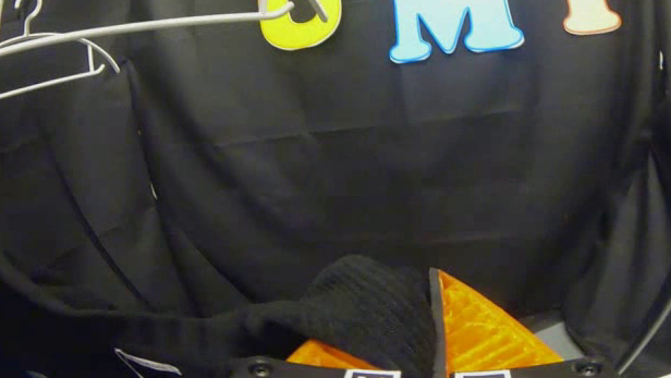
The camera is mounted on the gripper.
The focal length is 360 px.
Between the spot at (670, 58) and the spot at (570, 284), which is at greater depth?
[A] the spot at (670, 58)
[B] the spot at (570, 284)
B
Report the depth value at the spot at (260, 173).
[A] 68.8 inches
[B] 24.5 inches
[C] 41.1 inches
[D] 14.6 inches
C
Taking depth into account, what's the distance between the spot at (570, 284) and the spot at (639, 315)?
[A] 7.1 inches
[B] 13.4 inches
B
how far away is the spot at (410, 223) from the camera in this shot
[A] 162.0 inches
[B] 38.3 inches
[C] 78.8 inches
B
